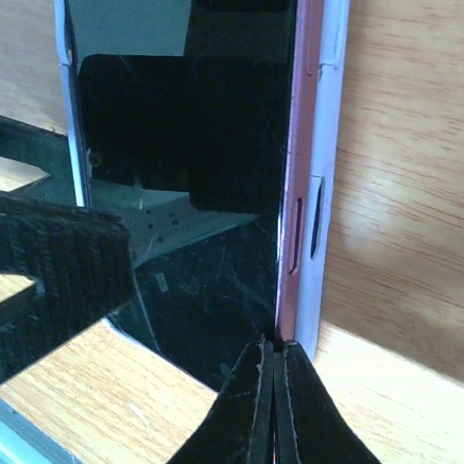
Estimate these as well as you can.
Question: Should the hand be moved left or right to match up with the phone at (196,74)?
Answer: left

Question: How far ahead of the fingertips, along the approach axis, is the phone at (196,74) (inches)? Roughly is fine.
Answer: 1 in

